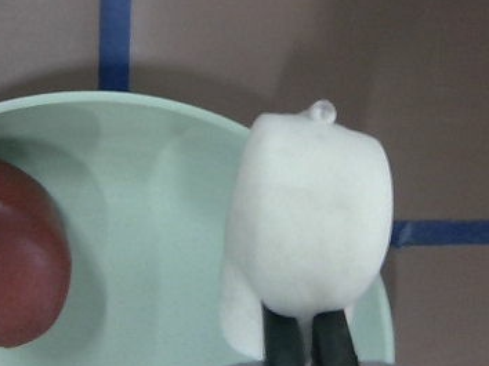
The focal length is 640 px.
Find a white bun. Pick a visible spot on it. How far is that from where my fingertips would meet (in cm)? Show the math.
Where the fingertips would meet: pixel (300, 340), depth ≈ 16.0 cm
White bun: pixel (310, 218), depth ≈ 15.0 cm
Forward = object depth - fingertip depth = 15.0 - 16.0 = -1.0 cm
Right of the fingertips ≈ 0.1 cm
Down from the fingertips ≈ -3.2 cm
Total distance = sqrt(forward^2 + right^2 + down^2) = sqrt((-1.0)^2 + 0.1^2 + (-3.2)^2) = 3.4 cm
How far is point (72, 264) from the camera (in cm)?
25.0
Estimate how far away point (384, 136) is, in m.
0.259
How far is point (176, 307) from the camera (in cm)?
25.5
